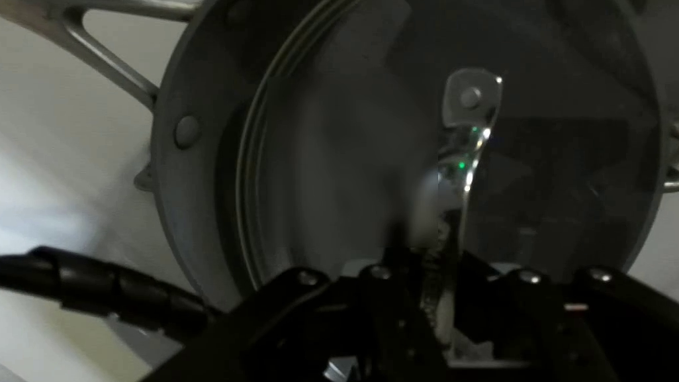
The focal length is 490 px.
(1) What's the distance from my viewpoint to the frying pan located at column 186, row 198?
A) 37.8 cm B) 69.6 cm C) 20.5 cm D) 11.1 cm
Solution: C
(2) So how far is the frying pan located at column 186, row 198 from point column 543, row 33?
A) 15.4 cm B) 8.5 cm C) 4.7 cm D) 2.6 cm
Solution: A
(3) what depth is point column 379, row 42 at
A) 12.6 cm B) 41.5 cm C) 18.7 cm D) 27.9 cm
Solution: C
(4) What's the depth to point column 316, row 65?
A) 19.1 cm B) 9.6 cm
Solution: A
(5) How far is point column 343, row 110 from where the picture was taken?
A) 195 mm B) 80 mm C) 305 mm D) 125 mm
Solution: A
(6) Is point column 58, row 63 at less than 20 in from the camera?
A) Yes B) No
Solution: A
